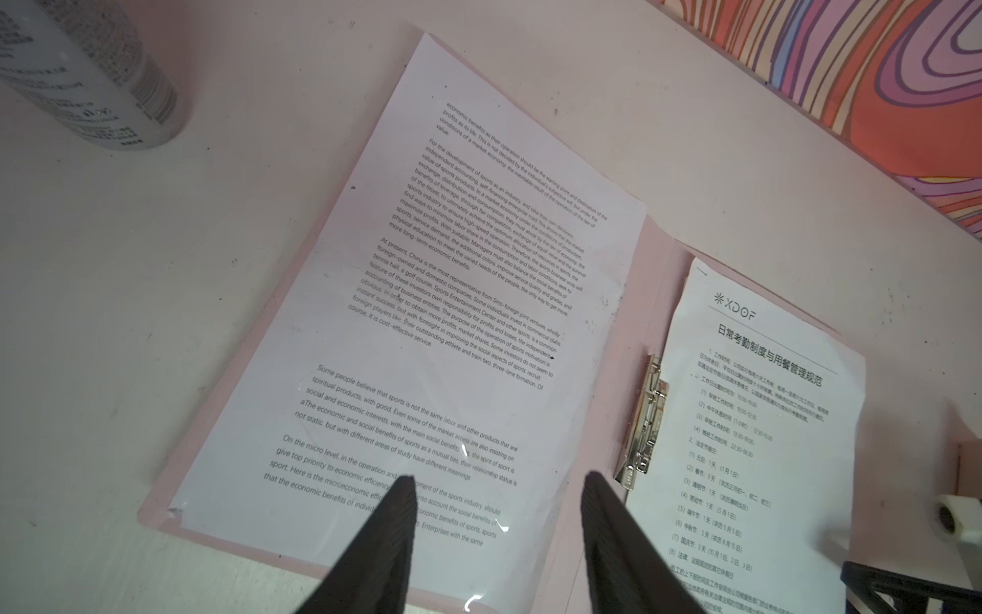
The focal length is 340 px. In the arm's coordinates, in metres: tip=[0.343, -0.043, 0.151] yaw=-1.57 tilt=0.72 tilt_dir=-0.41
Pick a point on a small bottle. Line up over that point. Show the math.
Small bottle: at (107, 67)
Going straight down, the gripper lands at: (420, 426)
Offset right in the image ≈ -0.149 m
Offset up in the image ≈ 0.155 m
Image right, in the arm's axes = (cos(yaw), sin(yaw)) = (cos(-1.57), sin(-1.57)) = (0.001, -1.000)
Image up, in the arm's axes = (-sin(yaw), cos(yaw)) = (1.000, 0.001)
Move = offset right × image right + offset up × image up = -0.149 × (0.001, -1.000) + 0.155 × (1.000, 0.001) = (0.155, 0.149) m
Goal = tip + move = (0.343, -0.043) + (0.155, 0.149) = (0.498, 0.106) m
Distance to move = √(0.155² + 0.149²) = 0.215 m
Lined up before the move (within 0.02 m)? 0.215 ≥ 0.02, so no
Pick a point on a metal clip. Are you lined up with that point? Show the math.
Metal clip: at (639, 446)
Going straight down, the gripper lands at: (420, 426)
Offset right in the image ≈ 0.172 m
Offset up in the image ≈ -0.023 m
Image right, in the arm's axes = (cos(yaw), sin(yaw)) = (cos(-1.57), sin(-1.57)) = (0.001, -1.000)
Image up, in the arm's axes = (-sin(yaw), cos(yaw)) = (1.000, 0.001)
Move = offset right × image right + offset up × image up = 0.172 × (0.001, -1.000) + (-0.023) × (1.000, 0.001) = (-0.023, -0.172) m
Goal = tip + move = (0.343, -0.043) + (-0.023, -0.172) = (0.320, -0.215) m
Distance to move = √((-0.023)² + (-0.172)²) = 0.174 m
Lined up (within 0.02 m)? 0.174 ≥ 0.02, so no
